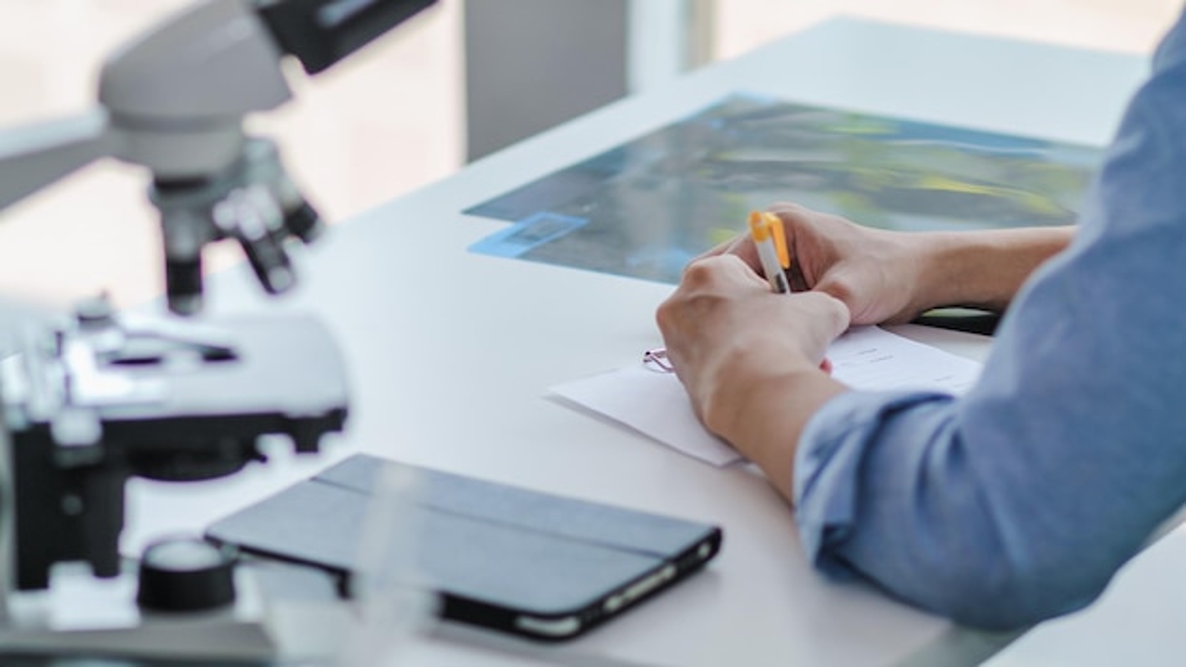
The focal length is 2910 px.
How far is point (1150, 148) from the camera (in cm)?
138.3
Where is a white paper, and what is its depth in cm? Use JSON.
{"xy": [847, 364], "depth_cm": 170.8}
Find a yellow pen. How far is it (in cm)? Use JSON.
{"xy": [772, 249], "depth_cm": 172.2}
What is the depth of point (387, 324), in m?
1.779
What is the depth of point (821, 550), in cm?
145.9
